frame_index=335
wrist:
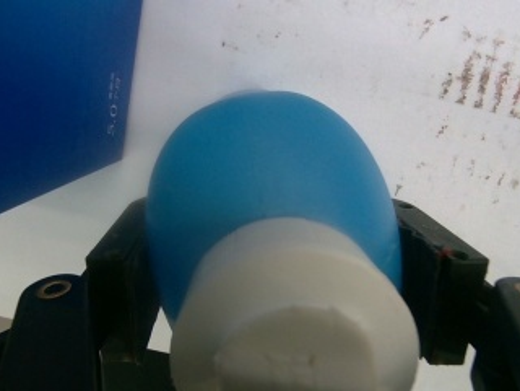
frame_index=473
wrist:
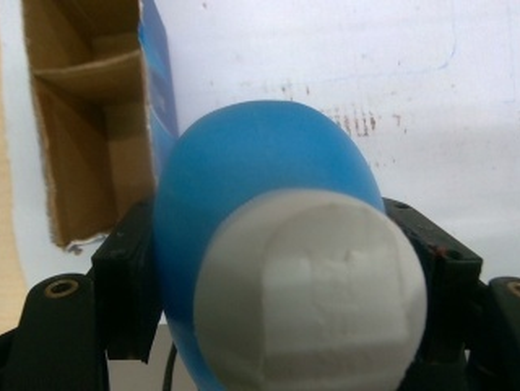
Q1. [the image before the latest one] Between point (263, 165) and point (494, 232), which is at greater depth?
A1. point (494, 232)

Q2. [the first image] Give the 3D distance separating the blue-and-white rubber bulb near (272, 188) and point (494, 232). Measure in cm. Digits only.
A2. 23.8

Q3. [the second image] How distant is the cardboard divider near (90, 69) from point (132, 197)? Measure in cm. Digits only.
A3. 19.8

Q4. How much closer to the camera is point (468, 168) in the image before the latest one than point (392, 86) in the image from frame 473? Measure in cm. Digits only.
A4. 23.8

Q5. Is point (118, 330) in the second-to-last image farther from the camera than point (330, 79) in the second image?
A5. no

